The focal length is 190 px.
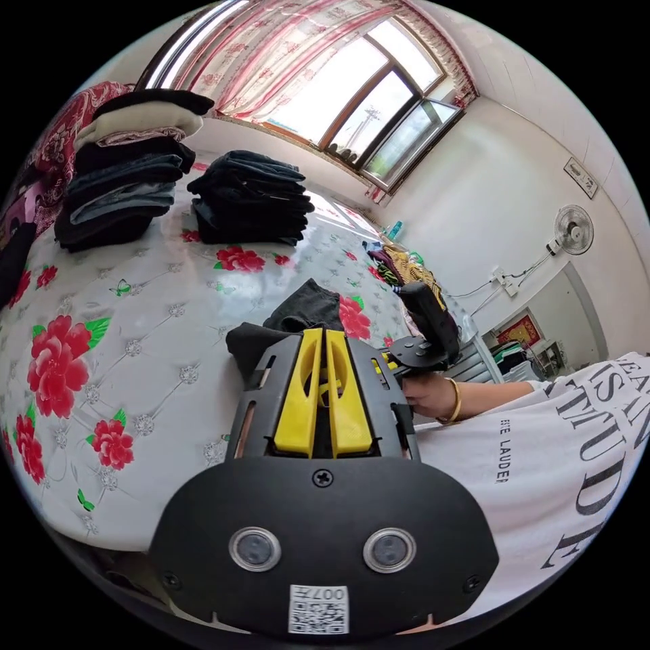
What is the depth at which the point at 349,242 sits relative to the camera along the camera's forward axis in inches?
47.01

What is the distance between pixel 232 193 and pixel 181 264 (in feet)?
0.836

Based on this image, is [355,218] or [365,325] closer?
[365,325]

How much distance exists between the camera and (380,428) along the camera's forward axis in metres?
0.066

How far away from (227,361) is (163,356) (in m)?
0.129

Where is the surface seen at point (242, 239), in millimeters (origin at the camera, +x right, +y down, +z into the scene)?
(-291, -312, 577)

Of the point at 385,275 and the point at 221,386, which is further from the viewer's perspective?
the point at 385,275

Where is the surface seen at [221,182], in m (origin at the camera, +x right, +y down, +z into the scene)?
(-0.325, -0.450, 0.423)

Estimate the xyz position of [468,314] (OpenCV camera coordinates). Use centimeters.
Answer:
(161.7, -17.9, 183.2)

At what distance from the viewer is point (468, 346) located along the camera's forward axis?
73.20 inches

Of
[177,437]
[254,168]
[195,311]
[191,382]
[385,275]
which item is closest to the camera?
[177,437]

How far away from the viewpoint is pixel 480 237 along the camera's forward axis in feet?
5.004

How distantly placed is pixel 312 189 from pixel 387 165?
3.603 ft

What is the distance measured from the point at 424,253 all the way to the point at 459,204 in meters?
0.761

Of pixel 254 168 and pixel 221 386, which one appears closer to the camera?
pixel 221 386

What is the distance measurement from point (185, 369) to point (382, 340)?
2.008 feet

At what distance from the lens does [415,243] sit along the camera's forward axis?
2.135 meters

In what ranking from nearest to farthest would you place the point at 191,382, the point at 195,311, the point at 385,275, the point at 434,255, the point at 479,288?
the point at 191,382, the point at 195,311, the point at 385,275, the point at 479,288, the point at 434,255

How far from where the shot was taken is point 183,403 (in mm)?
256

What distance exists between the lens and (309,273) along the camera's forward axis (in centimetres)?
69.7

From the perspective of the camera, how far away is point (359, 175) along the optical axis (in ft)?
6.599

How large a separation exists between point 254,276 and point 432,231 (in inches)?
89.99

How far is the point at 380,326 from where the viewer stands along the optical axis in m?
0.742
